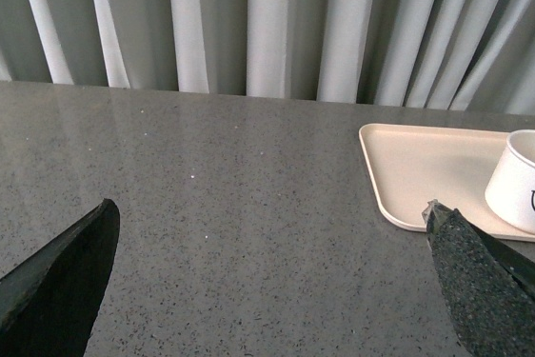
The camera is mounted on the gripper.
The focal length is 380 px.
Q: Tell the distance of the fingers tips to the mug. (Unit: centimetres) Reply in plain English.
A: About 40.9 centimeters straight-line.
